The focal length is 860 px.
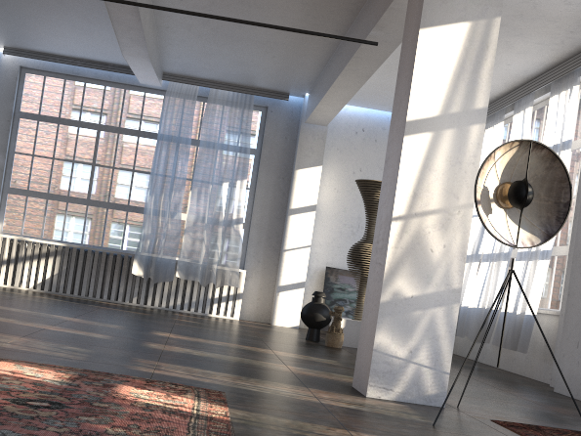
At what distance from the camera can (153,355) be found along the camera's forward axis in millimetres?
6895

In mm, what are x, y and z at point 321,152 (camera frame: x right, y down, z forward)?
(530, -1122, 14933)

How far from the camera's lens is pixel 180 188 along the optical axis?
1484 centimetres

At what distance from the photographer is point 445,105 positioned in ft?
20.9

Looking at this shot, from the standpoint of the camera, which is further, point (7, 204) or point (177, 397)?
point (7, 204)

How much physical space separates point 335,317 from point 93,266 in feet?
16.7

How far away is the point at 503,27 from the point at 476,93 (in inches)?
158

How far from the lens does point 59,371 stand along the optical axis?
16.3 ft

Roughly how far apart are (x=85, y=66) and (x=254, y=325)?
5209 millimetres

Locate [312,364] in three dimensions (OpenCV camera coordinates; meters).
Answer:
(0.22, 1.40, 8.23)

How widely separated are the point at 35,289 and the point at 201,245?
2879mm

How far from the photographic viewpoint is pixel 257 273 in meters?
15.1

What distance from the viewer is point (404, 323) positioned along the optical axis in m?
6.25

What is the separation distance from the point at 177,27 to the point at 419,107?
6.39 meters

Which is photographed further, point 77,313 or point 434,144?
point 77,313

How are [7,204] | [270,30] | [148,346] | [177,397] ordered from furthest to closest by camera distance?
[7,204] → [270,30] → [148,346] → [177,397]

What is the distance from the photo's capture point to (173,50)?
13.2m

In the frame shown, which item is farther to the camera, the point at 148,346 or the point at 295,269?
the point at 295,269

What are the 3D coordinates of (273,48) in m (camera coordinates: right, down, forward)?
(-0.24, -2.37, 12.30)

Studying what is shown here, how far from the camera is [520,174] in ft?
19.8

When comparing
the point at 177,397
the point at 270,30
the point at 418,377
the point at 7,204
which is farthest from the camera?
the point at 7,204

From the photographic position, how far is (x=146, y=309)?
1379 cm

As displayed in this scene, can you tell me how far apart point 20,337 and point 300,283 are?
834 centimetres
